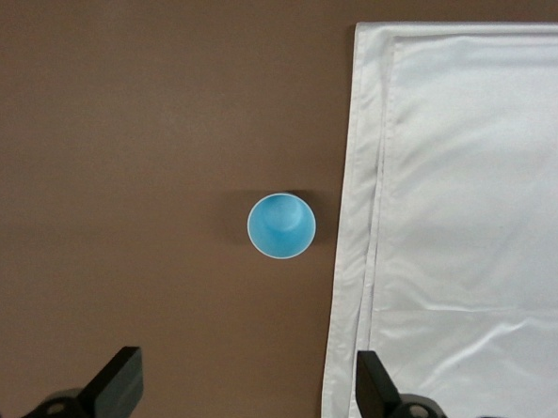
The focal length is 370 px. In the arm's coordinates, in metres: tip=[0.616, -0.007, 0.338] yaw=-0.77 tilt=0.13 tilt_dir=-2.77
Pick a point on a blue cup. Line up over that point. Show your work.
Blue cup: at (281, 223)
Going straight down, the gripper lands at: (279, 223)
Gap right in the picture ≈ 0.004 m
Gap up in the picture ≈ 0.001 m
Picture right, in the arm's axes = (cos(yaw), sin(yaw)) = (cos(-0.77), sin(-0.77)) = (0.718, -0.696)
Picture up, in the arm's axes = (-sin(yaw), cos(yaw)) = (0.696, 0.718)
Move = gap right * picture right + gap up * picture up = 0.004 * (0.718, -0.696) + 0.001 * (0.696, 0.718) = (0.004, -0.002) m
Goal = tip + move = (0.616, -0.007) + (0.004, -0.002) = (0.620, -0.009) m
Length of the move = sqrt(0.004^2 + (-0.002)^2) = 0.004 m
Already lined up (within 0.02 m)? 0.004 < 0.02, so yes
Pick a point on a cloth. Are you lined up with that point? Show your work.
Cloth: at (453, 262)
Going straight down, the gripper lands at: (279, 223)
Gap right in the picture ≈ 0.237 m
Gap up in the picture ≈ -0.057 m
Picture right, in the arm's axes = (cos(yaw), sin(yaw)) = (cos(-0.77), sin(-0.77)) = (0.718, -0.696)
Picture up, in the arm's axes = (-sin(yaw), cos(yaw)) = (0.696, 0.718)
Move = gap right * picture right + gap up * picture up = 0.237 * (0.718, -0.696) + (-0.057) * (0.696, 0.718) = (0.130, -0.206) m
Goal = tip + move = (0.616, -0.007) + (0.130, -0.206) = (0.746, -0.213) m
Length of the move = sqrt(0.130^2 + (-0.206)^2) = 0.244 m
Lined up (within 0.02 m)? 0.244 >= 0.02, so no
